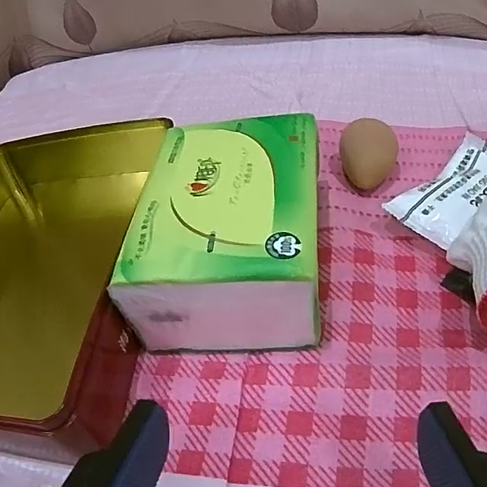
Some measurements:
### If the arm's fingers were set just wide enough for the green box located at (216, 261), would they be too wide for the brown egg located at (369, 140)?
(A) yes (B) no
A

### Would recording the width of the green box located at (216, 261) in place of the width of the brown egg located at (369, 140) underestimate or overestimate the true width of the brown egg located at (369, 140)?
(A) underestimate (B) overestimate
B

